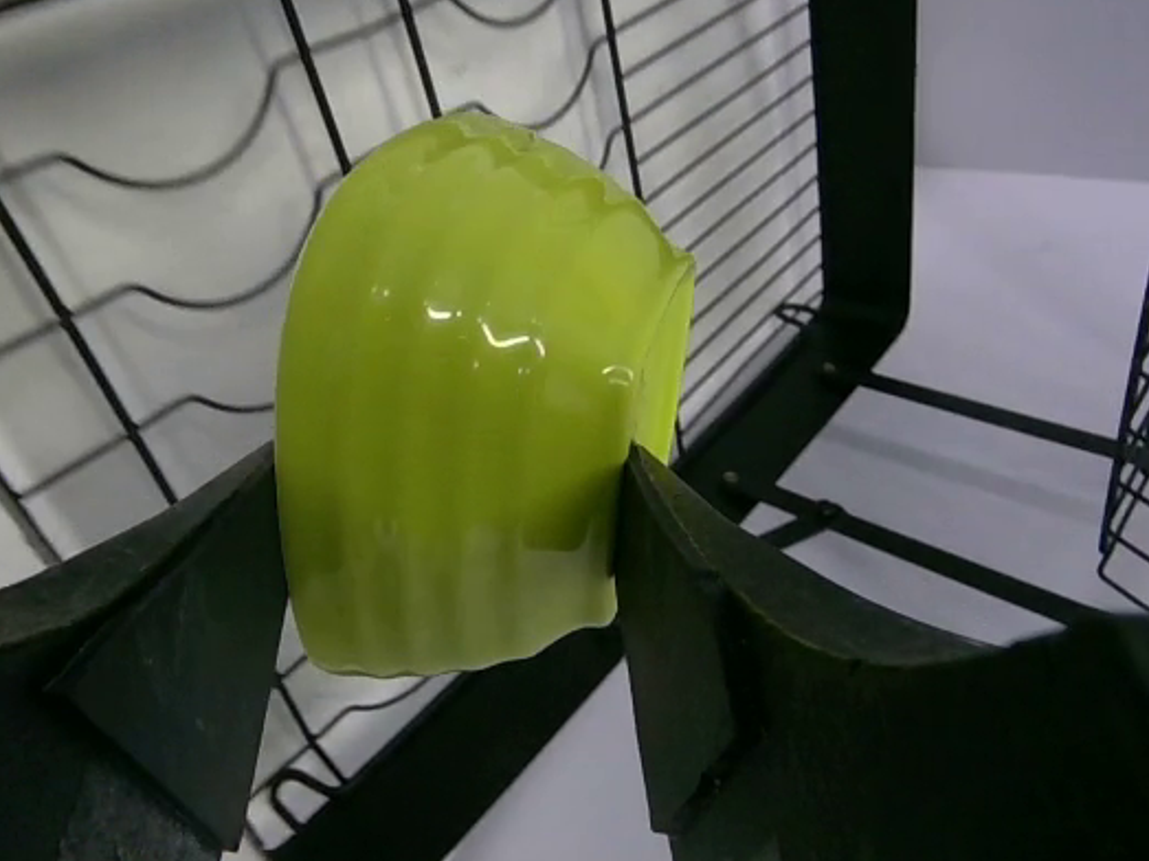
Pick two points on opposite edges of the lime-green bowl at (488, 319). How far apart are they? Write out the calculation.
True span: about 9.6 cm
Edge pixels: (439, 671), (512, 125)
Span in the image = sqrt((512 - 439)^2 + (671 - 125)^2) = 551 px
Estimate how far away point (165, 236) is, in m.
0.238
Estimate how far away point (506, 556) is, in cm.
13.3
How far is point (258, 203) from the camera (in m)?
0.257
